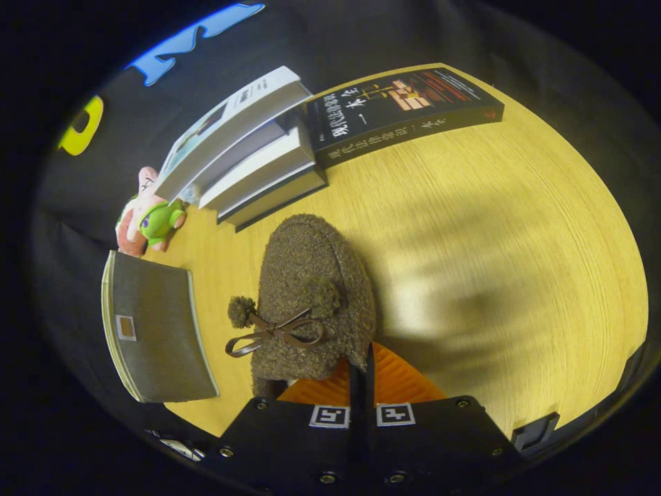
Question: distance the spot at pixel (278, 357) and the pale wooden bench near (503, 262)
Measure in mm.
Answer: around 201 mm

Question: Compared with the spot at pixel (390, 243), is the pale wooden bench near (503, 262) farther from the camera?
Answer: no

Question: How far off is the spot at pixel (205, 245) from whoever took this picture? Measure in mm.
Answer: around 375 mm

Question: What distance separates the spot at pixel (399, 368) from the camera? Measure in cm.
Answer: around 9.8 cm

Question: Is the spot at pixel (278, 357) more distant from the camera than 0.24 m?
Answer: no

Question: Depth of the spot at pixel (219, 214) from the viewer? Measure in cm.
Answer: around 30.0 cm

